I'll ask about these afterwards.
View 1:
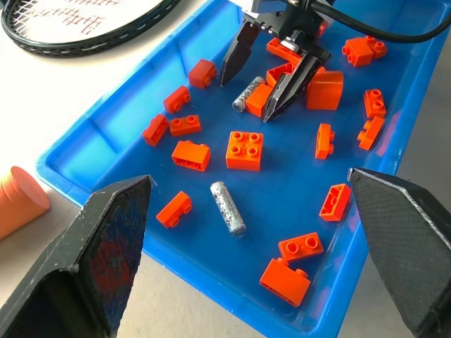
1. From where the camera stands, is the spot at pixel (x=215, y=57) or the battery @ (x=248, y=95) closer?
the battery @ (x=248, y=95)
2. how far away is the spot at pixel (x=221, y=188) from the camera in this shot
~23.2 centimeters
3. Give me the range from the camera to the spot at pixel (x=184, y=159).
~24.8 centimeters
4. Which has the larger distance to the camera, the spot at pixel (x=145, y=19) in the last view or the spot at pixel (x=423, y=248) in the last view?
the spot at pixel (x=145, y=19) in the last view
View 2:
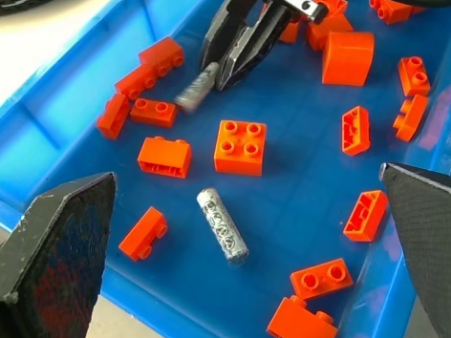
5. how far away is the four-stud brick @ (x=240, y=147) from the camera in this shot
~23.5 centimeters
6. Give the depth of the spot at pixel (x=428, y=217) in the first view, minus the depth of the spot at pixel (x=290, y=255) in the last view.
-15.4 centimeters
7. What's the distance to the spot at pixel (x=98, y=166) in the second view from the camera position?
~25.1 centimeters
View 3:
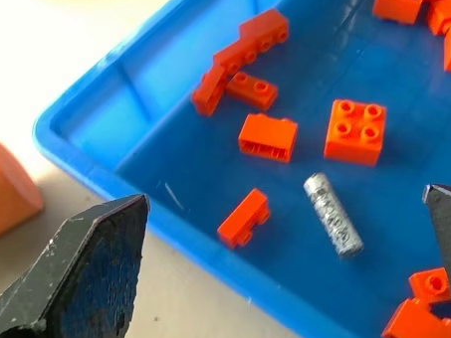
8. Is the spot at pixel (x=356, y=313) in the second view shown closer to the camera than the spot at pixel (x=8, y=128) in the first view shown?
yes
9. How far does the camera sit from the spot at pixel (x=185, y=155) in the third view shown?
~23.8 centimeters
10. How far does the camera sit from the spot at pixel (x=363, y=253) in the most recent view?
~19.2 centimeters
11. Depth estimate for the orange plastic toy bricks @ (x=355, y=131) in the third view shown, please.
~21.3 centimeters
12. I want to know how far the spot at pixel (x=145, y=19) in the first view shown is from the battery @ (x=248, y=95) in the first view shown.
~19.9 centimeters
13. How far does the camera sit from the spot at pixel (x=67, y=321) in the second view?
~6.8 centimeters
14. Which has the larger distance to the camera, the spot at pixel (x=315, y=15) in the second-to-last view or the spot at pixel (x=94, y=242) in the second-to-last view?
the spot at pixel (x=315, y=15) in the second-to-last view
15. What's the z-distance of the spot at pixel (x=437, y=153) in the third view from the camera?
~21.6 centimeters
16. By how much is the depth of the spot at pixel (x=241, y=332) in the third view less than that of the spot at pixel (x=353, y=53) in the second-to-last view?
6.2 centimeters
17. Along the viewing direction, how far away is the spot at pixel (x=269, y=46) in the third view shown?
~27.0 centimeters
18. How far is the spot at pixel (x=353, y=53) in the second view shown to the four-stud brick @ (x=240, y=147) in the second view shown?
~10.1 centimeters
